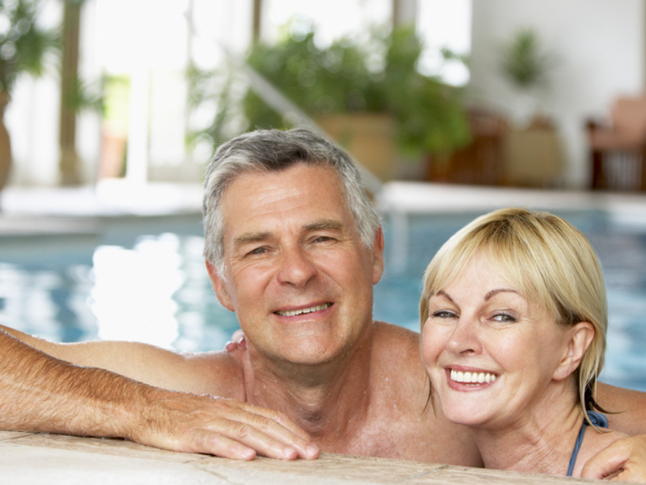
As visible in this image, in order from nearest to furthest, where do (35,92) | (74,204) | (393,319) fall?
(393,319) → (74,204) → (35,92)

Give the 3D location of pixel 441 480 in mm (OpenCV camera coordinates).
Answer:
(167, 337, 1390)

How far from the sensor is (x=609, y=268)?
6.86 meters

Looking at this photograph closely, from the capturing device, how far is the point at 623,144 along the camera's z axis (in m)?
14.3

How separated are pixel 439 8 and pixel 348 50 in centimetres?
749

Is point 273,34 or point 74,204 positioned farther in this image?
point 273,34

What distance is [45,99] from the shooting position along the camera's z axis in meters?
10.9

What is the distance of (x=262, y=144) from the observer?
193 cm

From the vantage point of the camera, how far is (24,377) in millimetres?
1674

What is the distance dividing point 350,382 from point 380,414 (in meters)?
0.15

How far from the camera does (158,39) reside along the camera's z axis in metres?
11.1

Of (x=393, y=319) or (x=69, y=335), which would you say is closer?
(x=69, y=335)

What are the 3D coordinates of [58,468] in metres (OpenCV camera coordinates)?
(-0.37, 0.32, 1.39)

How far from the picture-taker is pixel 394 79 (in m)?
9.63

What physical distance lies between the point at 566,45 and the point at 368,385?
1433cm

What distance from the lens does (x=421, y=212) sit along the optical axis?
349 inches

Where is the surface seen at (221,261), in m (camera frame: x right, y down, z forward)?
(-0.20, 0.04, 1.95)

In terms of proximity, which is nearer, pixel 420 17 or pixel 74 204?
pixel 74 204

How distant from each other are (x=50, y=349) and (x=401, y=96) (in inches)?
311

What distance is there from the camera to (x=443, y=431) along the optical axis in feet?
6.90

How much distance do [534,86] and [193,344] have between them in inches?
482

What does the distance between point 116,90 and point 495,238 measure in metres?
9.85

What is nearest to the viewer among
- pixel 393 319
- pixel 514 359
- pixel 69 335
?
pixel 514 359
